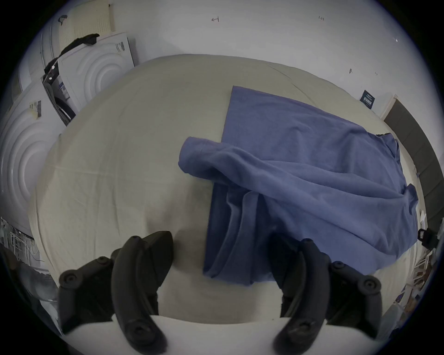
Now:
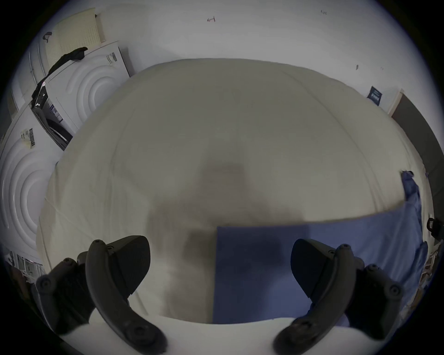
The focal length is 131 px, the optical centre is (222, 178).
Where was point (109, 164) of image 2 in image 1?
[116, 121]
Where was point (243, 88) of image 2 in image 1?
[233, 76]
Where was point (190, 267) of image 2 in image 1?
[170, 178]
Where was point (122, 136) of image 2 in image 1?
[129, 104]
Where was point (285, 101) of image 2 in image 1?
[267, 86]
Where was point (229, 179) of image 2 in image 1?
[211, 122]
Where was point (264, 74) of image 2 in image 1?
[255, 68]
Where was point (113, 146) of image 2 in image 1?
[120, 111]
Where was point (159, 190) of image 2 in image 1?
[156, 130]
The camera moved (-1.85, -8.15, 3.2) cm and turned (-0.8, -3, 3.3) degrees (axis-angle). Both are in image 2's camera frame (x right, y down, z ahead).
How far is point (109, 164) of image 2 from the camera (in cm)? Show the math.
In image 1: (116, 121)
Lens distortion: too large to triangulate
Depth by eye ≈ 16.8 cm
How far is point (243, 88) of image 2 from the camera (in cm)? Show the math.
In image 1: (233, 76)
Lens distortion: too large to triangulate
Depth by eye ≈ 25.2 cm
